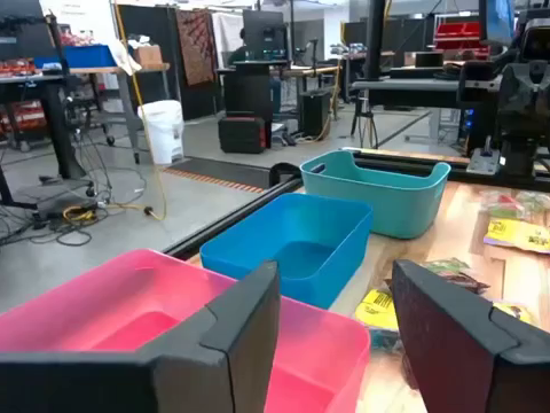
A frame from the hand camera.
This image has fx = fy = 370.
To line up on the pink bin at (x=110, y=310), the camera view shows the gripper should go down.
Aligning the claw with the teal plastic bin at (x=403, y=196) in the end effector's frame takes 11.4 cm right and 8.8 cm down.
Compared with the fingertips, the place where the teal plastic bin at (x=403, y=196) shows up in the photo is higher.
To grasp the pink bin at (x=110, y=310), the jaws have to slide left.
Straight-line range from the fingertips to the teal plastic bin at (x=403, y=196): 37.6 cm.
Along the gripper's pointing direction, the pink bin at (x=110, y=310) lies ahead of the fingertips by 20.2 cm.
